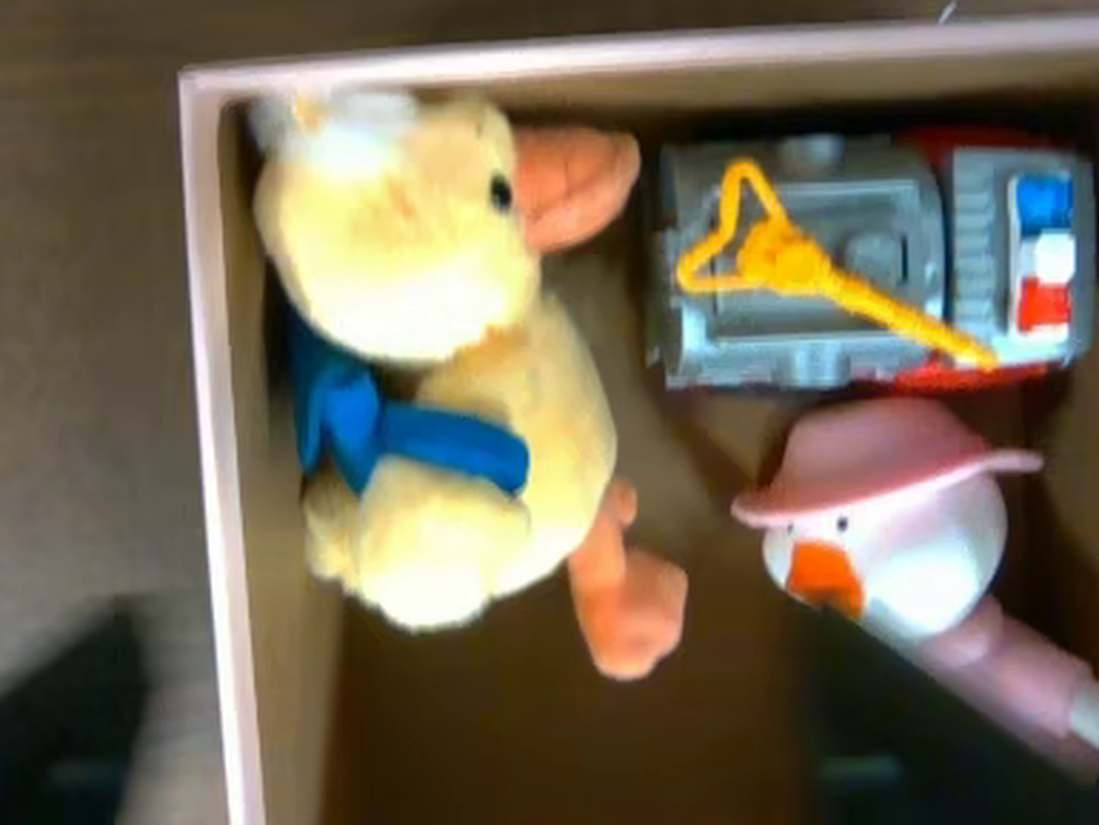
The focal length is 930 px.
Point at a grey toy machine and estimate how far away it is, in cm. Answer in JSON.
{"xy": [946, 215], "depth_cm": 17.3}
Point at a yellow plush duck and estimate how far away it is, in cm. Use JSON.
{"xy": [418, 201], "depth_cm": 15.2}
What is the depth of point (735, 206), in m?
0.166
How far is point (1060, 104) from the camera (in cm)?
20.0
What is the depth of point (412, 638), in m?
0.253
